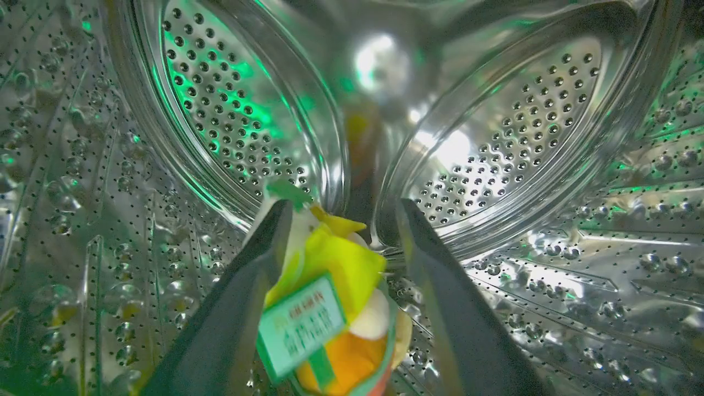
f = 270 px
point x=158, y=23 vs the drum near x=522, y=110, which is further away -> The drum near x=522, y=110
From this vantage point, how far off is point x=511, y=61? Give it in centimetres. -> 26.7 cm
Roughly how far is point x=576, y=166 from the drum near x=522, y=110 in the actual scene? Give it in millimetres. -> 86 mm
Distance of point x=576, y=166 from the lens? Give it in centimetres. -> 29.0 cm
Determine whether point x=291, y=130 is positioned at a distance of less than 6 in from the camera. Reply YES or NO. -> NO
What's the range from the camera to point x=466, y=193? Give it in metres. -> 0.341 m
